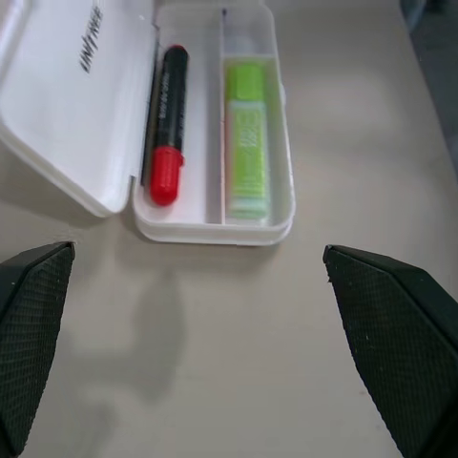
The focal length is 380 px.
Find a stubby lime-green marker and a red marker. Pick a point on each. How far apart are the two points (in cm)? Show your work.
Stubby lime-green marker: at (248, 202), depth ≈ 20.4 cm
Red marker: at (168, 157), depth ≈ 21.7 cm
Gap in the image plane ≈ 5.1 cm
Depth gap = 21.7 - 20.4 = 1.3 cm
Distance = sqrt(gap in the image plane^2 + depth gap^2) = sqrt(5.1^2 + 1.3^2) = 5.3 cm
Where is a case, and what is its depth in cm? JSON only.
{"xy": [76, 47], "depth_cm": 19.6}
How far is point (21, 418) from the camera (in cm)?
6.7
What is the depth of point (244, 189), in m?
0.208
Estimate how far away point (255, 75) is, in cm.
25.0
